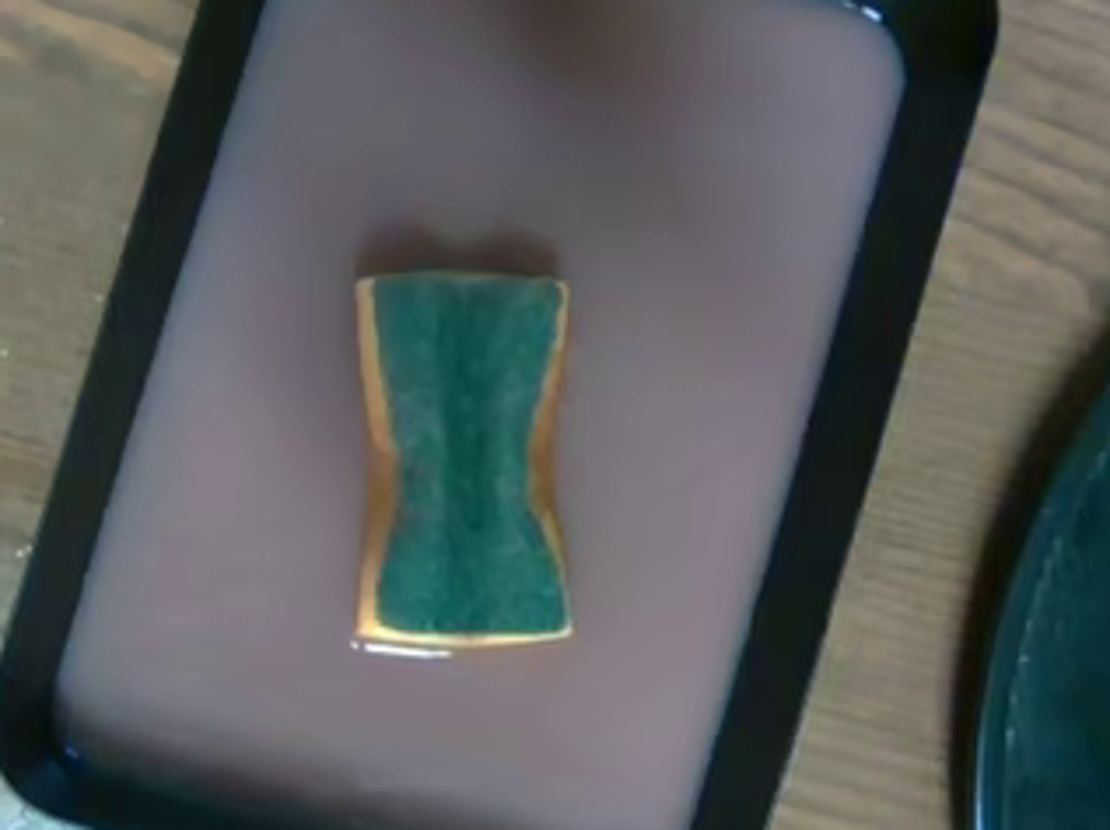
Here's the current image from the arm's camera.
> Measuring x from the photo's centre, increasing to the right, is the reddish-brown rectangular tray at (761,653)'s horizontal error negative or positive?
Positive
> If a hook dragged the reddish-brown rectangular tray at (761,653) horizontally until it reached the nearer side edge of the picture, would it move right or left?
Right
